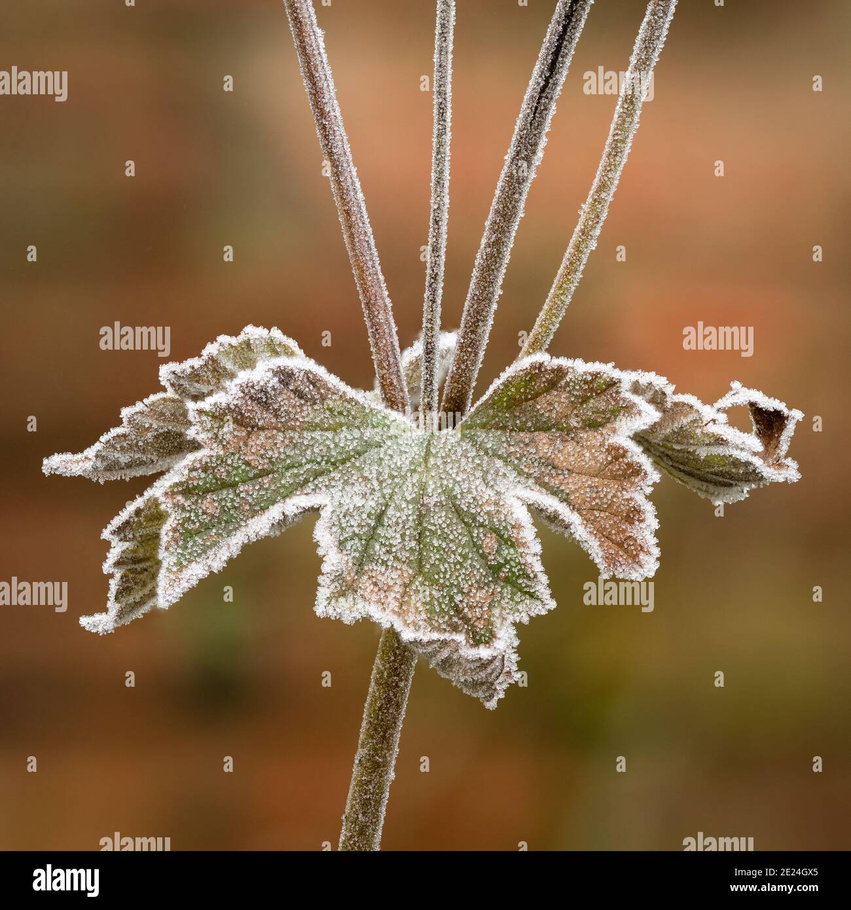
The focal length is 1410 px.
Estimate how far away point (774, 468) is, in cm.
13.3
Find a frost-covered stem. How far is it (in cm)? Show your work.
Position in the image: (378, 744)
Edges: (358, 849), (398, 632)
Apparent span = sqrt((398 - 358)^2 + (849 - 632)^2) = 221 px
Real span ≈ 2.2 cm
Depth = focal length * real span / apparent span = 1410 * 2.2 / 221 = 14.0 cm
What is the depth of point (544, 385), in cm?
12.6
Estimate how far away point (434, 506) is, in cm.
12.5
